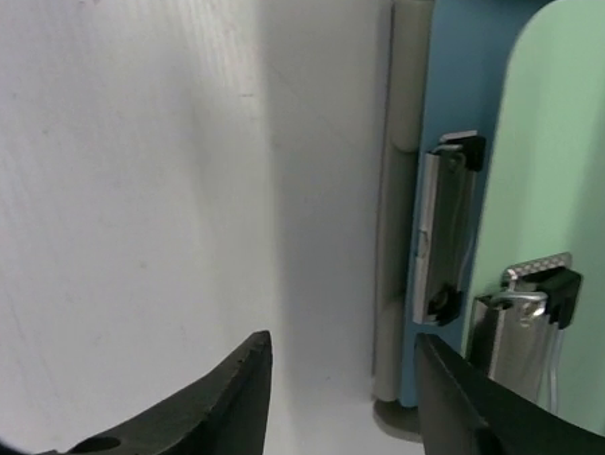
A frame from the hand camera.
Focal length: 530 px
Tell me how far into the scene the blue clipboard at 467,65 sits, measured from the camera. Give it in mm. 215 millimeters
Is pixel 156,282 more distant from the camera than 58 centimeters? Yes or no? no
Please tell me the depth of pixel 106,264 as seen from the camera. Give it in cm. 22.5 centimeters
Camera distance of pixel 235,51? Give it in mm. 208 millimeters
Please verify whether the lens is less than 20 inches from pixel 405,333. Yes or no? yes
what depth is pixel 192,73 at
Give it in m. 0.206 meters
